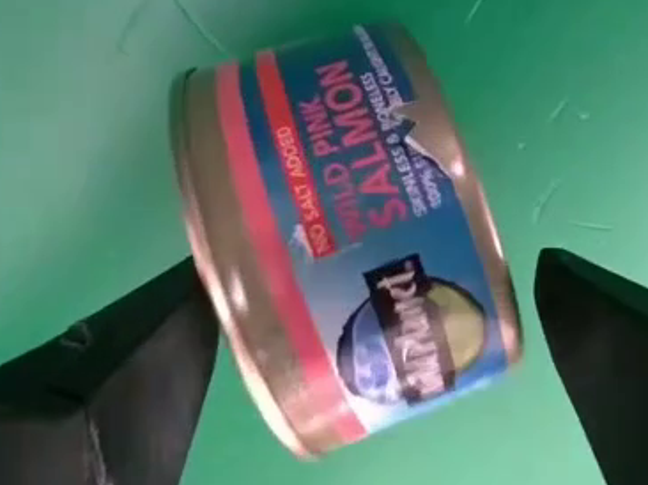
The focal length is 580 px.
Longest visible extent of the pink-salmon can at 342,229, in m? 0.066 metres
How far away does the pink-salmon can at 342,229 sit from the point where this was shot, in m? 0.087 metres
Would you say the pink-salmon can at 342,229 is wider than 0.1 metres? Nope
